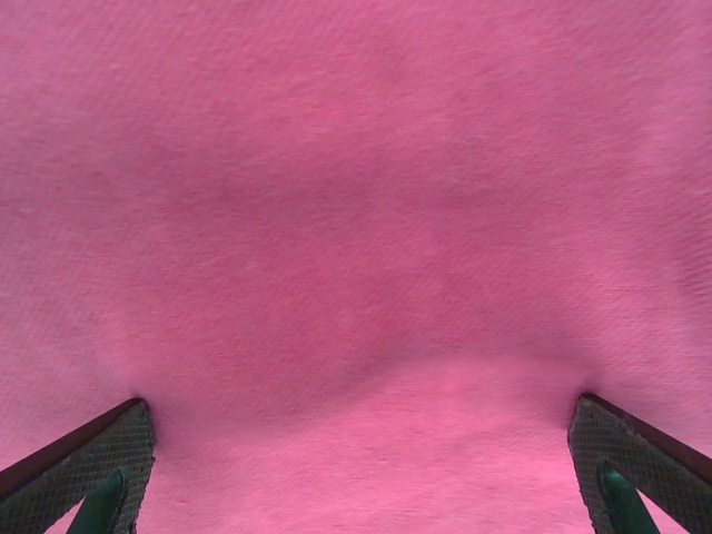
In three-dimensional space, how far apart are the point at [203, 86] and the point at [156, 210]?
[A] 5.2 cm
[B] 2.5 cm
[C] 10.8 cm
[D] 22.6 cm
-> B
Measure the straight-line distance from the point at [32, 285] to the point at [405, 279].
[A] 4.0 cm
[B] 7.1 cm
[C] 12.9 cm
-> B
Depth to the point at [203, 86], please.
[A] 7.5 cm
[B] 11.7 cm
-> A
How far do you reckon the point at [350, 323] is from the point at [512, 250]?
[A] 2.3 cm
[B] 3.4 cm
-> B
Is the point at [156, 210] less than 15 cm away from where the picture was taken?
[A] No
[B] Yes
-> B
Does the gap between the lens and the point at [32, 285] exceed 3.9 cm?
[A] No
[B] Yes
-> B
Distance of the point at [512, 250] from the lens?
[A] 37.3 cm
[B] 8.1 cm
[C] 17.4 cm
-> B
